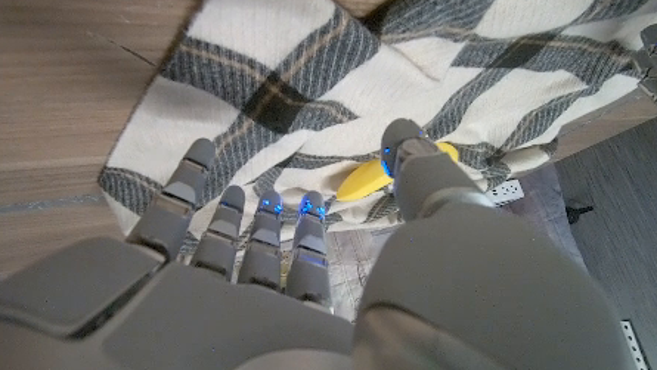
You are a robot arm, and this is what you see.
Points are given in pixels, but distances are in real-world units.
Q: distance between point (527, 106) and point (482, 111)? Reply in plain English. -> The distance is about 6.1 centimeters.
How far are point (578, 120) and point (2, 176) from each other? Reply in plain English. -> Around 75.1 centimeters, point to point.
Range to point (538, 198)? Reply in plain English. -> Its depth is about 98.2 centimeters.
